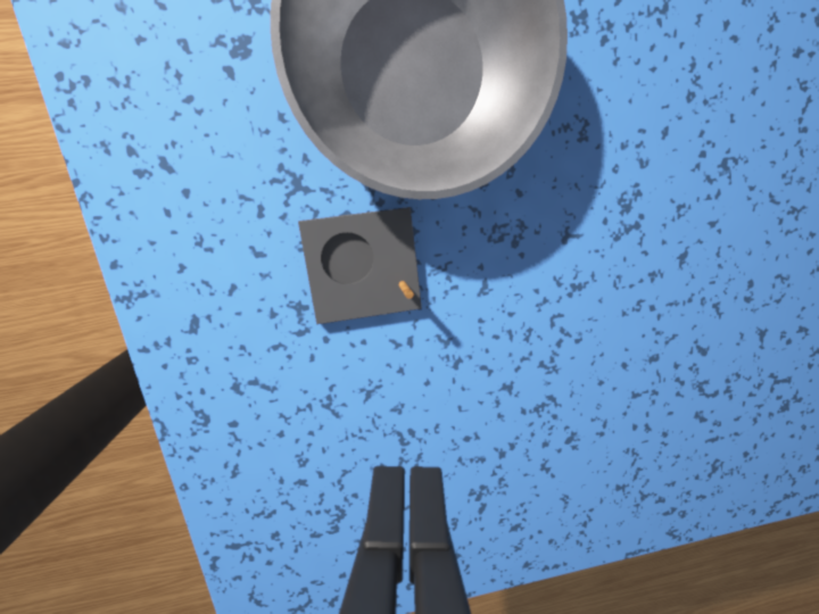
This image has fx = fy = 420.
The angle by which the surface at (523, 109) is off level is 59°.
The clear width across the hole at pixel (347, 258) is 3.7cm.
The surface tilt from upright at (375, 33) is 90°.
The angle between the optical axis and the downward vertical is 16°.
